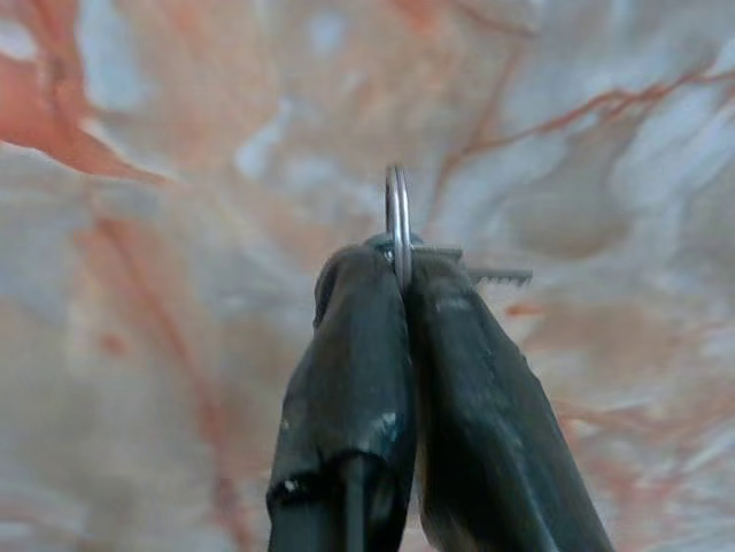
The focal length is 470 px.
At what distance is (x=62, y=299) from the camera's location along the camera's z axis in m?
0.177

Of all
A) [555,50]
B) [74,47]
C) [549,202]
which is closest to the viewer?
[74,47]

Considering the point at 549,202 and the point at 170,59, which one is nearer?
the point at 170,59

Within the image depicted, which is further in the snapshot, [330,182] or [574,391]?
[574,391]

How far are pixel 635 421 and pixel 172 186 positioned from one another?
340mm

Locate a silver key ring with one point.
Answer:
(399,220)

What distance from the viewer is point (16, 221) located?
0.157 meters

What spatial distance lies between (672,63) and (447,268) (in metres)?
0.159

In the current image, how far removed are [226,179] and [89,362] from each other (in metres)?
0.105

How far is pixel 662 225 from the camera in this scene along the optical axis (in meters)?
0.219

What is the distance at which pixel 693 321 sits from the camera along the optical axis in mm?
269

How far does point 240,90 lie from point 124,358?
127 millimetres

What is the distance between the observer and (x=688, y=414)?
336mm

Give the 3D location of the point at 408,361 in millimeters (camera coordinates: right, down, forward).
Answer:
(6, 13, 64)

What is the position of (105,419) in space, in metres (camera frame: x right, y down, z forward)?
(-0.123, 0.072, 0.215)

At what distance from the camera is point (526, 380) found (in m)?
0.062

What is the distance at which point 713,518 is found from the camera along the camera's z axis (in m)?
0.487

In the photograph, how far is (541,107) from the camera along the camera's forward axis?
173 millimetres
